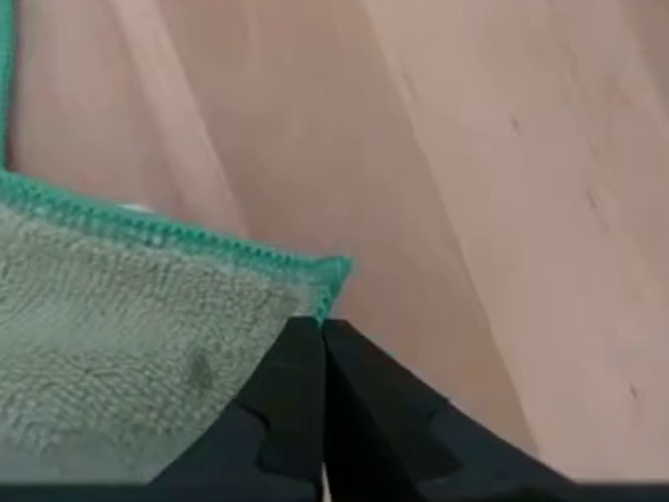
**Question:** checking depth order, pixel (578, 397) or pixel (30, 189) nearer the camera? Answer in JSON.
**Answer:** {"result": "pixel (30, 189)"}

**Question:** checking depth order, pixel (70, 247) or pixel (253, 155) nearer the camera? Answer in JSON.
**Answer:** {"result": "pixel (70, 247)"}

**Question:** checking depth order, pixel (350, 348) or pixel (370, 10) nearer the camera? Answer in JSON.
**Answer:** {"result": "pixel (350, 348)"}

